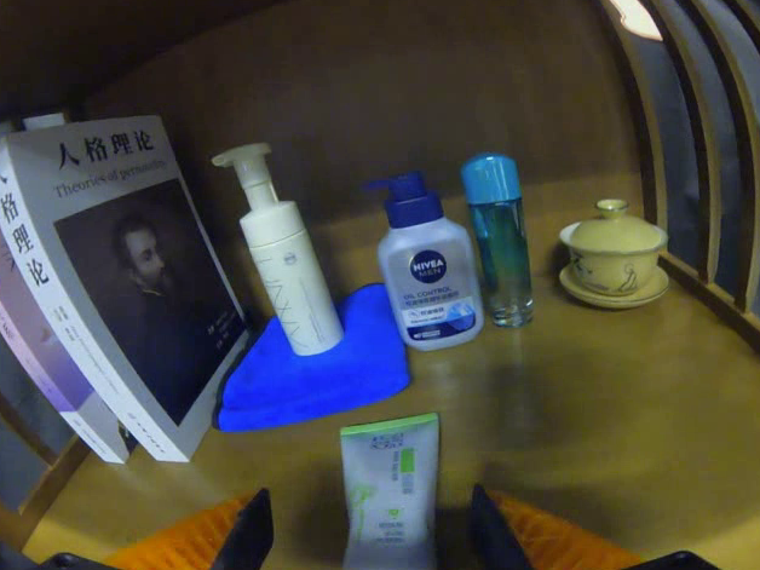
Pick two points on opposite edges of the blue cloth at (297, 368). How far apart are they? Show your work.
Real size ≈ 12.9 cm
Opposite edges: (223, 394), (397, 334)
Apparent size = sqrt((397 - 223)^2 + (394 - 334)^2) = 184 px
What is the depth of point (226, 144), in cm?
30.0
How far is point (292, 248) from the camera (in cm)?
25.5
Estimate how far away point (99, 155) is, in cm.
18.3
